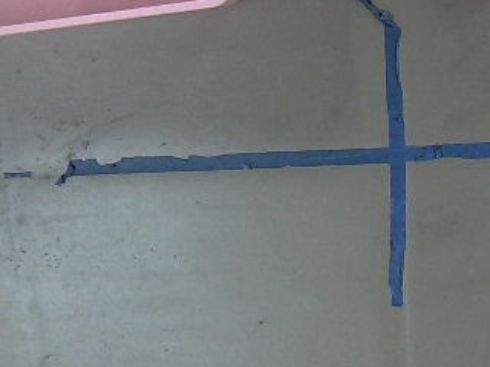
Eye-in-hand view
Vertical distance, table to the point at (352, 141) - 0 mm
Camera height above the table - 450 mm
